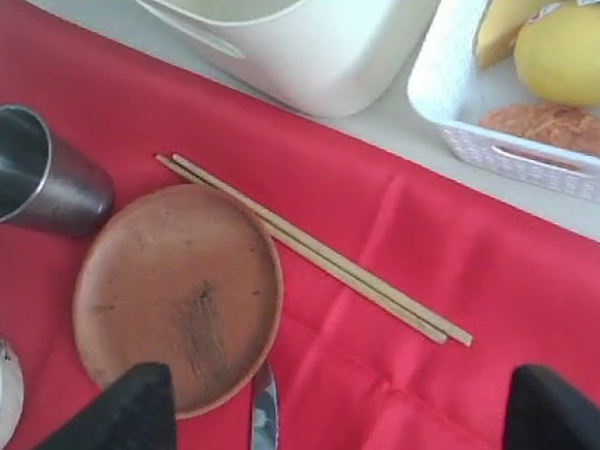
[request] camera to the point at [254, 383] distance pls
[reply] Estimated at 16.7 inches.
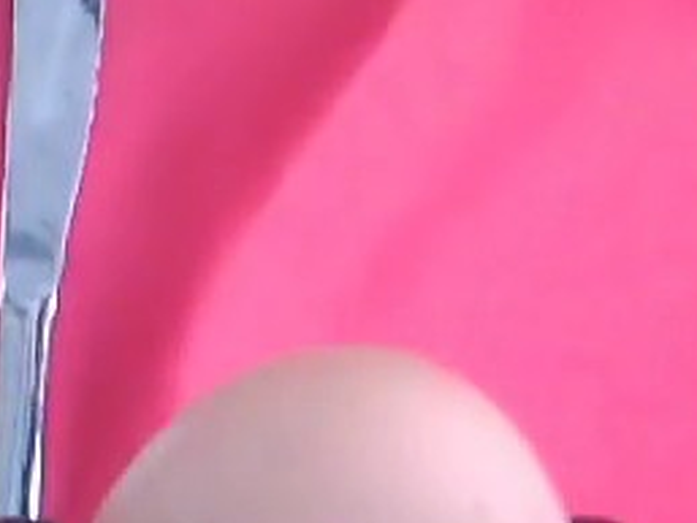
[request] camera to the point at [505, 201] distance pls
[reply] Estimated at 9.1 inches.
